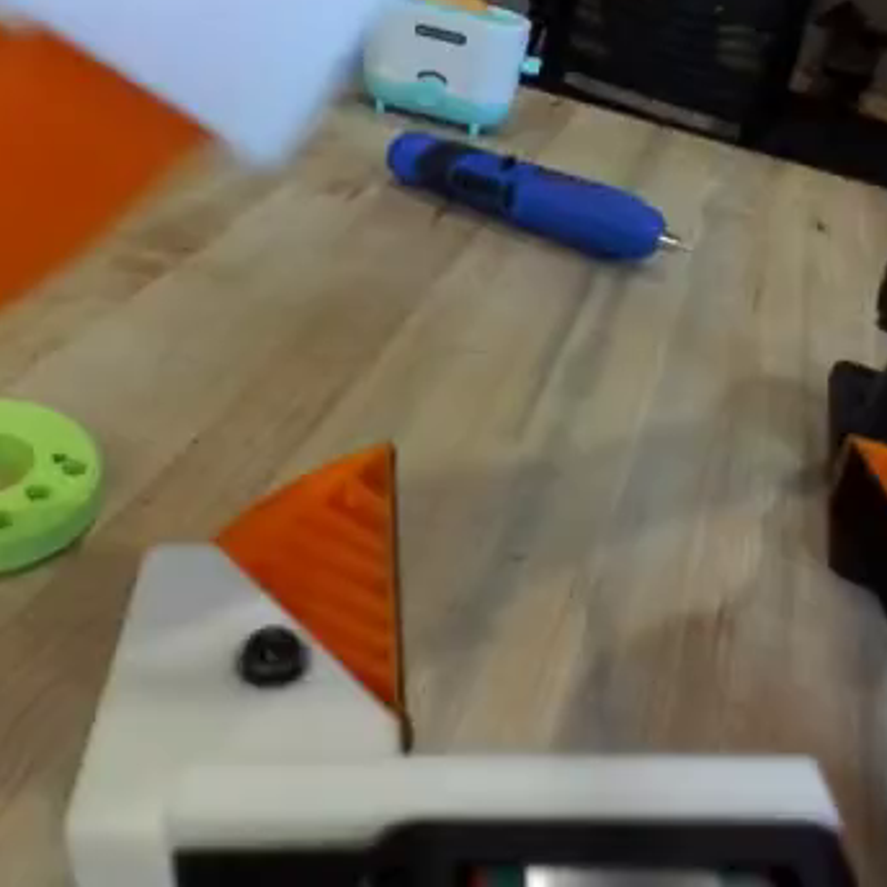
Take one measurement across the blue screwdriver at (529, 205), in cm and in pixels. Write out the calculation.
Real size ≈ 4.3 cm
Endpoints: (522, 228), (542, 167)
Apparent size = √((542 − 522)² + (228 − 167)²) = 64 px
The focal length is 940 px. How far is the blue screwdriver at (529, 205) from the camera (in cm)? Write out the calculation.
Depth = focal length × real size / apparent size = 940 × 4.3 / 64 = 63.2 cm
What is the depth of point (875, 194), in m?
0.853
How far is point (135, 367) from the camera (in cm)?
46.4
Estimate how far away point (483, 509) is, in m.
0.425
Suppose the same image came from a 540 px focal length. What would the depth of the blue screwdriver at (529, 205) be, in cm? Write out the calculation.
Depth = focal length × real size / apparent size = 540 × 4.3 / 64 = 36.3 cm
